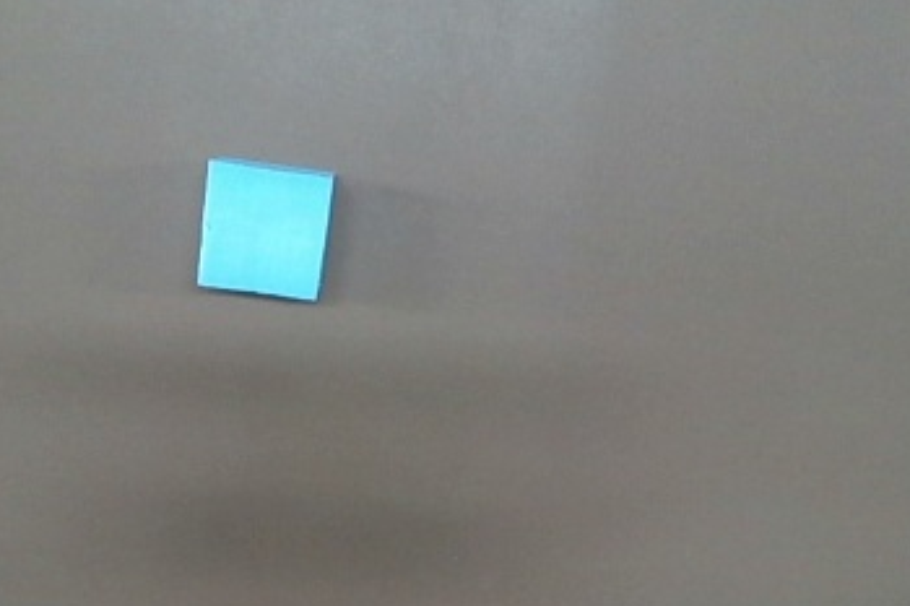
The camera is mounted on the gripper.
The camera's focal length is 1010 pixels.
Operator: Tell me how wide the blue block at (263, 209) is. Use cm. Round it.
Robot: around 6 cm
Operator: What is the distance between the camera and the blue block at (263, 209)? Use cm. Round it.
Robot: around 49 cm
